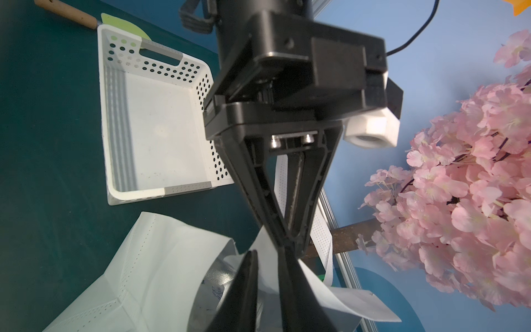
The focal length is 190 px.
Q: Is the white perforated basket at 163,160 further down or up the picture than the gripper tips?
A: Up
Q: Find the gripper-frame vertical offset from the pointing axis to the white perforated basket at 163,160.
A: 9.1 centimeters down
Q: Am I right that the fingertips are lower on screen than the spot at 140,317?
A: No
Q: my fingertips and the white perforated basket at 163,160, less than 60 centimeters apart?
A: Yes
